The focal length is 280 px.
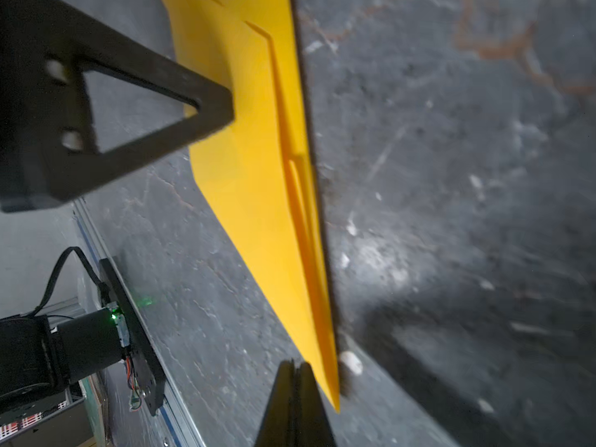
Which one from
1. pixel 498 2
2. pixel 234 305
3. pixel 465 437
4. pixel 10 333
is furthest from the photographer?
pixel 10 333

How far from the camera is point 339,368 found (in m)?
0.115

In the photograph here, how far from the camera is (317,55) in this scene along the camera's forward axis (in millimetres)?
96

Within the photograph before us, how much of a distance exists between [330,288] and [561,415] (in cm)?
6.9

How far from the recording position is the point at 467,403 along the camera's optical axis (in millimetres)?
82

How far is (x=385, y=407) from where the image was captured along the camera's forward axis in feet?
0.336

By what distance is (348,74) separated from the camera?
8.9 cm

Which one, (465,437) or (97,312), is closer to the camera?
(465,437)

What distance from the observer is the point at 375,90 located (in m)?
0.084

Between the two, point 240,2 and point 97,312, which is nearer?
point 240,2

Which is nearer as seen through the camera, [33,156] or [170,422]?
[33,156]

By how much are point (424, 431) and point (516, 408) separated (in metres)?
0.031

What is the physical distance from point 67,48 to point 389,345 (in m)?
0.146

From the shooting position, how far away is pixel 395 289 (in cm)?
9.1

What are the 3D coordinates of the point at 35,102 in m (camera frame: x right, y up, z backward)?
(-0.083, 0.036, -0.086)

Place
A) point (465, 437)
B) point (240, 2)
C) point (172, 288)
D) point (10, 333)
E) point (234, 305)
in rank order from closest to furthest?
point (465, 437), point (240, 2), point (234, 305), point (172, 288), point (10, 333)

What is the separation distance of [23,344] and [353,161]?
0.354 metres

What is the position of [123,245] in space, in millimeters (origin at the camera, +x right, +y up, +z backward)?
(-201, -24, -319)

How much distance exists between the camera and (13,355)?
0.844 ft

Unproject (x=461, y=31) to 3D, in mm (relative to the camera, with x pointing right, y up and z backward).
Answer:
(40, 44, -67)

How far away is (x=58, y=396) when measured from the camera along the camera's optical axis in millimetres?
278

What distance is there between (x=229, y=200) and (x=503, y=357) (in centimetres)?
12.5

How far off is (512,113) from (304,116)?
0.064 m
